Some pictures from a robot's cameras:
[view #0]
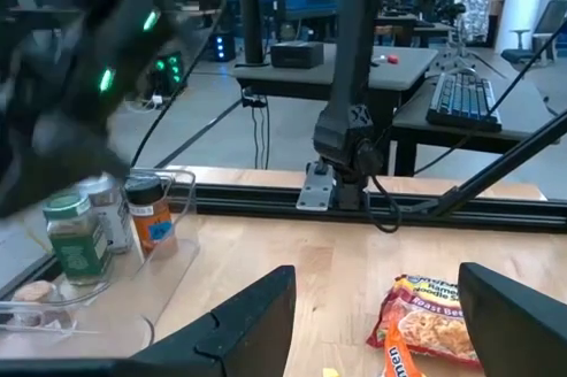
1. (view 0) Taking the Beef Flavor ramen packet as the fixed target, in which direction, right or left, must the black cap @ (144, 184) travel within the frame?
Right.
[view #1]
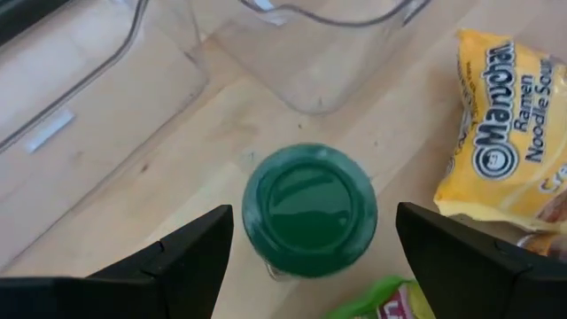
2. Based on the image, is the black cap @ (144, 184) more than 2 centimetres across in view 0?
Yes.
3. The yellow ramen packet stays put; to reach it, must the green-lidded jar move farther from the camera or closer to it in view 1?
Farther.
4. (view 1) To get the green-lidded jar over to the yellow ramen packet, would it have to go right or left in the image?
Right.
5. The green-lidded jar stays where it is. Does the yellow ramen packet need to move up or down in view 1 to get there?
Down.
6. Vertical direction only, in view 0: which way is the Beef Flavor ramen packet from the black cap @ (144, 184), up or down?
Down.
